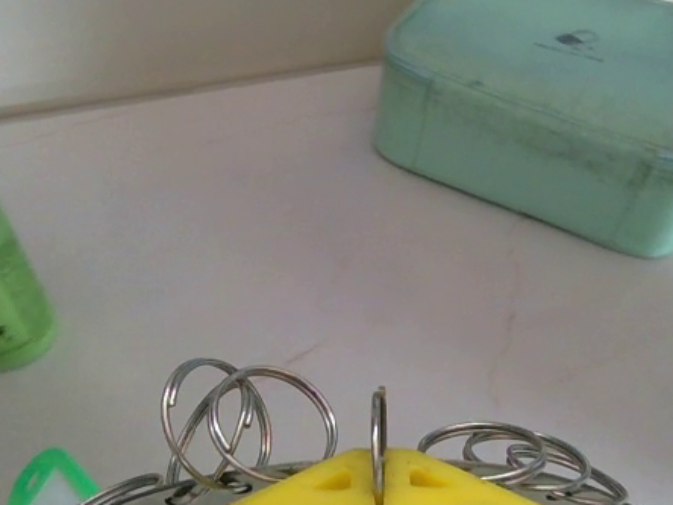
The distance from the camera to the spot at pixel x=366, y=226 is 0.423 m.
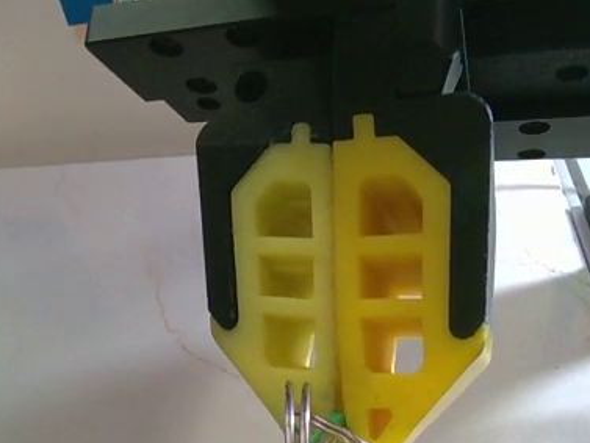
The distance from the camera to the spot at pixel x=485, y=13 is 0.123 m.
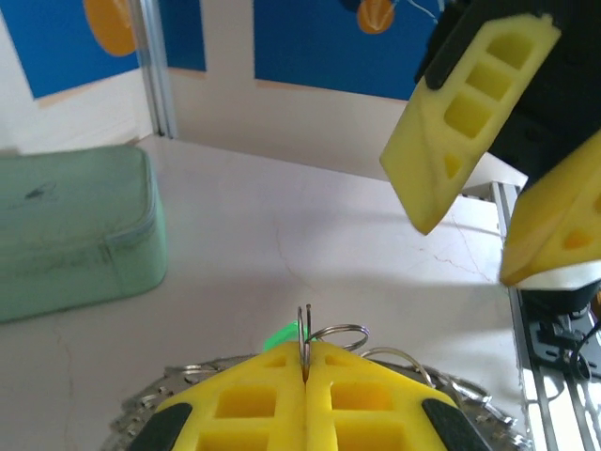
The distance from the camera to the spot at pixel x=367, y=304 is 0.429 m.
